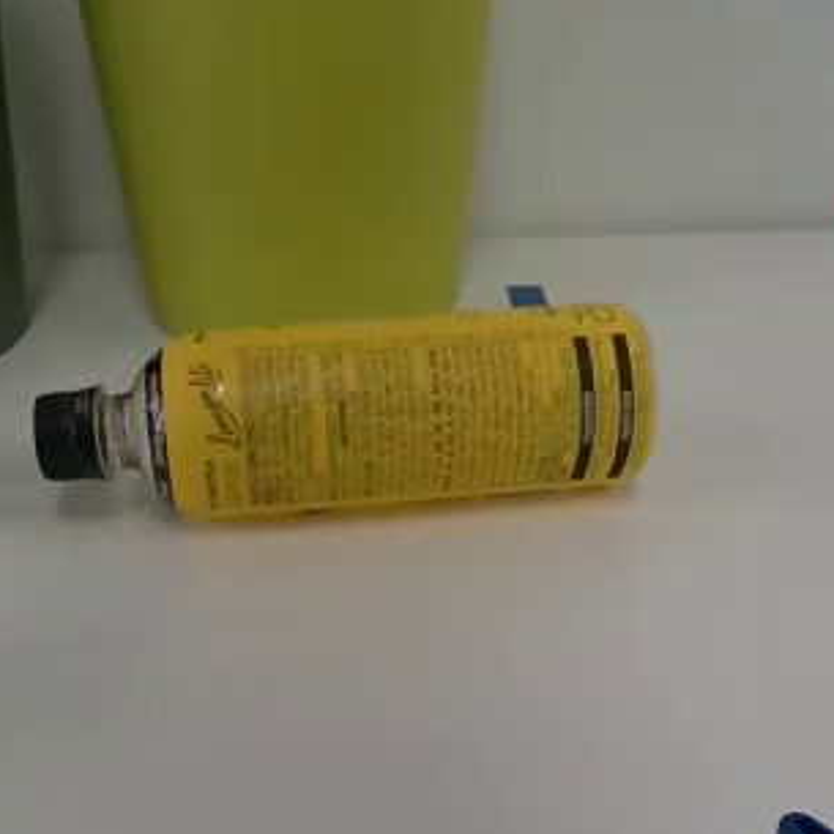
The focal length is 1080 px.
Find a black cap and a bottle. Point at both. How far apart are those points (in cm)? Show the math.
Black cap: at (64, 430), depth ≈ 35.0 cm
Bottle: at (274, 419), depth ≈ 33.9 cm
Offset across the image ≈ 7.0 cm
Depth offset = 35.0 - 33.9 = 1.1 cm
Total distance = √(offset across the image² + depth offset²) = √(7.0² + 1.1²) = 7.1 cm
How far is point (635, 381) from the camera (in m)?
0.35
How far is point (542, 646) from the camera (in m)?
0.32
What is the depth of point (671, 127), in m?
0.61
